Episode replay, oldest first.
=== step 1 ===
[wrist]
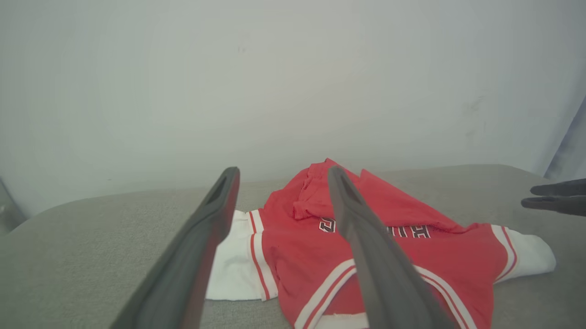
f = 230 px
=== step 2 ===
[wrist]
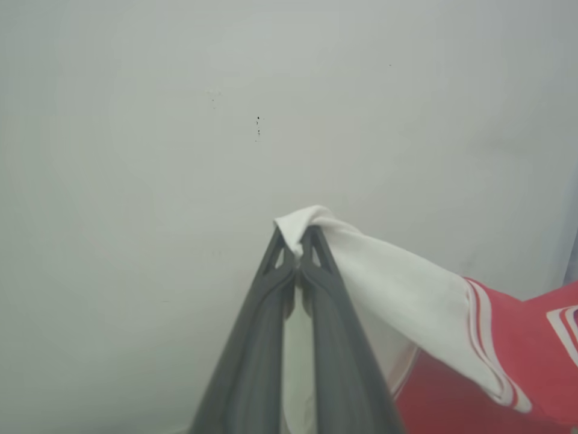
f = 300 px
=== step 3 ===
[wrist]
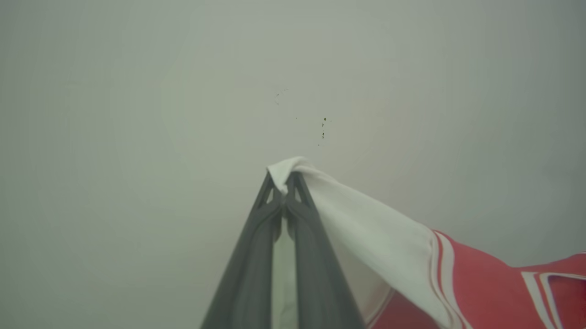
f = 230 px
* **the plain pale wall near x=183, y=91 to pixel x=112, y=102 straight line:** 97 mm
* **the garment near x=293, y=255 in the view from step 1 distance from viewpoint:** 233 mm
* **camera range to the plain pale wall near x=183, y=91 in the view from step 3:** 321 mm
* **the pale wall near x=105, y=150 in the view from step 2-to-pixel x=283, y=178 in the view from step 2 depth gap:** 96 mm
